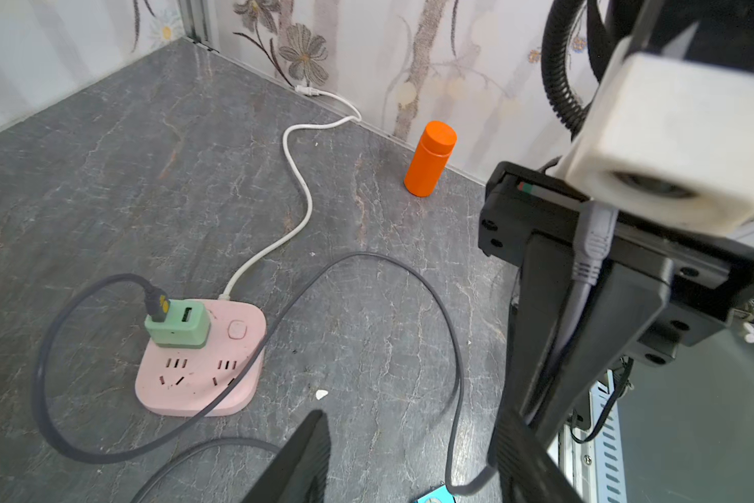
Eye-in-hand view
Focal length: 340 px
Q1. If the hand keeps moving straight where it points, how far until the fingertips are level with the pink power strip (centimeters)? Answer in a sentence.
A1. It's 15.8 centimeters.

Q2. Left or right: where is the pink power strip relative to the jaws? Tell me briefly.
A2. Should be left.

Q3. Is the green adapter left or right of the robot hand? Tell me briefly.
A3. Left!

